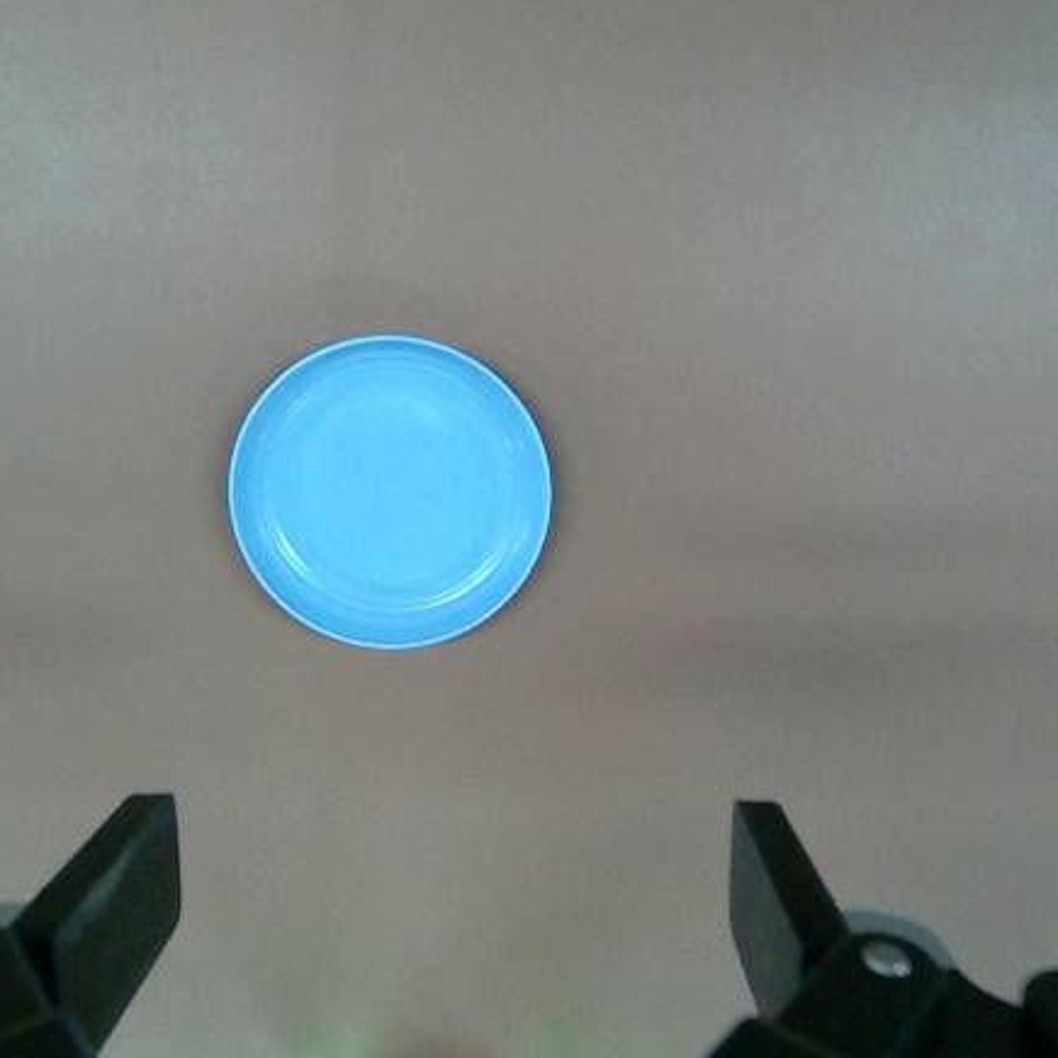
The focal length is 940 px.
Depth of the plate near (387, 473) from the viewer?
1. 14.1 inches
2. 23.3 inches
2
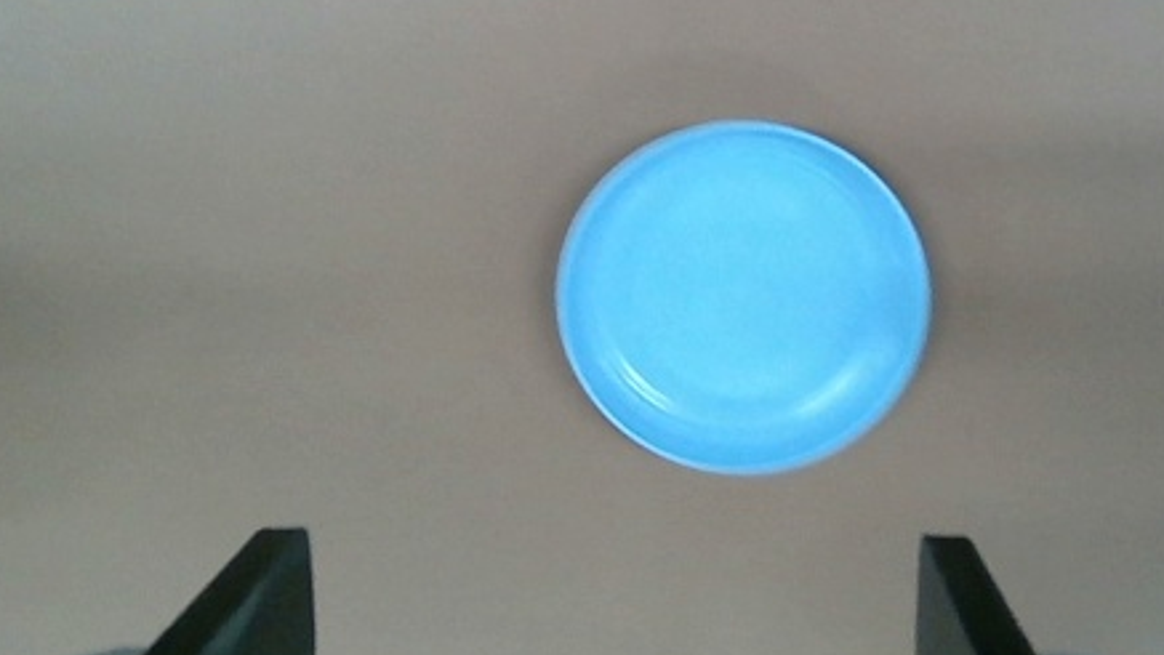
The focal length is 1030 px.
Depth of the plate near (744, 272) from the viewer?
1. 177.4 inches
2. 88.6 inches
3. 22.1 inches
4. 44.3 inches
3
